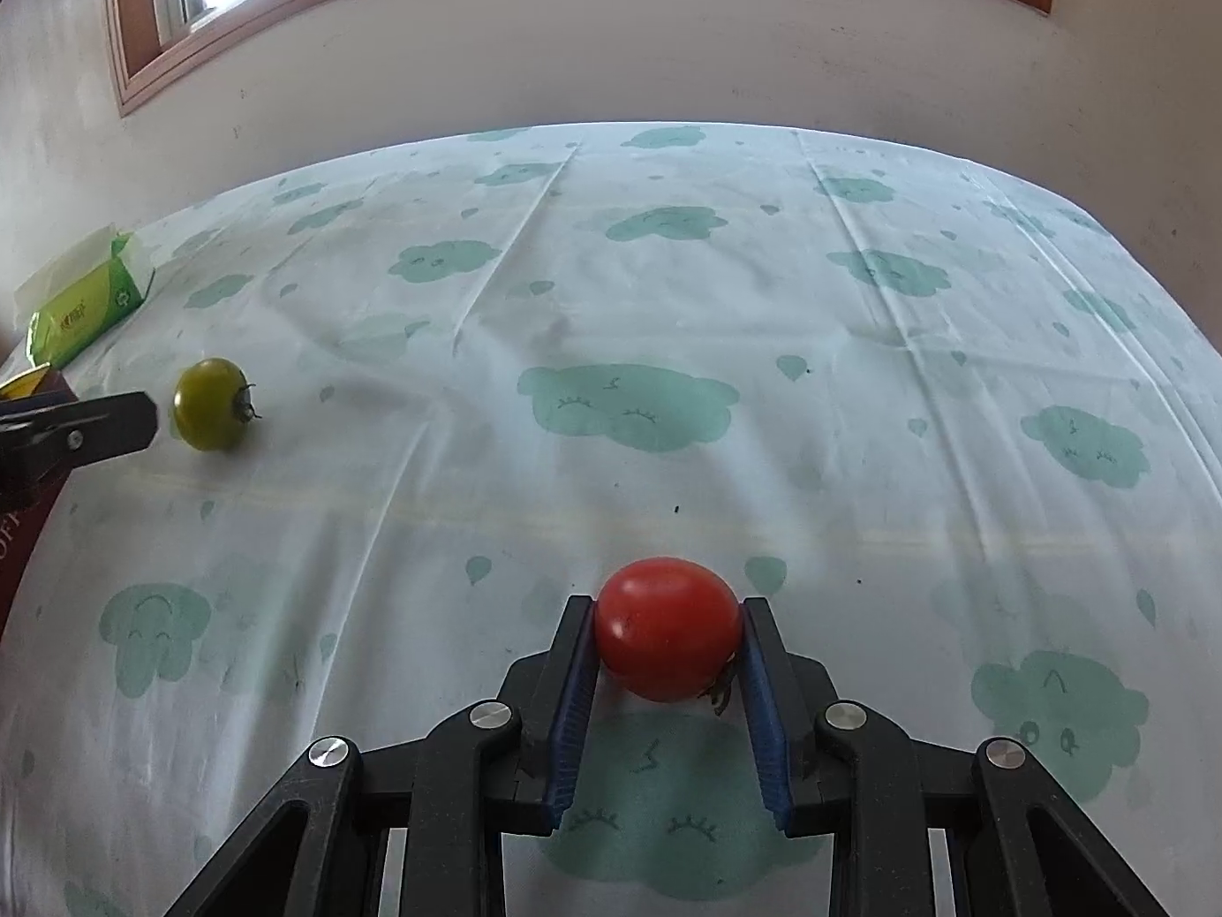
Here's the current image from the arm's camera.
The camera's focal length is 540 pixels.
Ranking the objects by how close they appear to the image's bottom edge, closest first, does the small red tomato seen at (x=664, y=616) rank above the smaller green tomato seen at (x=213, y=409)?
yes

If the camera were focused on the small red tomato seen at (x=664, y=616), would switching to the smaller green tomato seen at (x=213, y=409) mean focusing farther away?
yes

